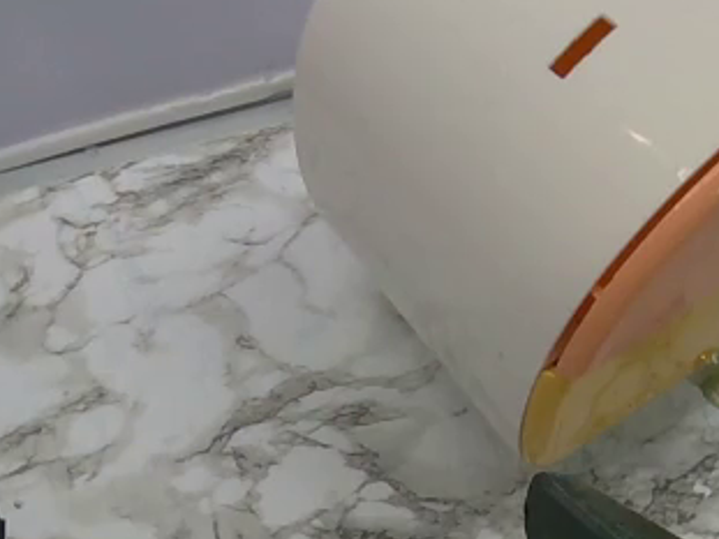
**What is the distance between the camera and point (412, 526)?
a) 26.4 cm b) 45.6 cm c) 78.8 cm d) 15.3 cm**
b

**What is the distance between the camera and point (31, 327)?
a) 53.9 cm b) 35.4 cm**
a

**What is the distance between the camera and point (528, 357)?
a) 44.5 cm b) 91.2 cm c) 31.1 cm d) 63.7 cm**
c

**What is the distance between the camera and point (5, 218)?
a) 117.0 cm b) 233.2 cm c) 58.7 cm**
c

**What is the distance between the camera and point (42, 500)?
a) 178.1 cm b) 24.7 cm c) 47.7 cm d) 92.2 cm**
c

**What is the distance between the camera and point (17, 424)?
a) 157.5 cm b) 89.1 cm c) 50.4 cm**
c

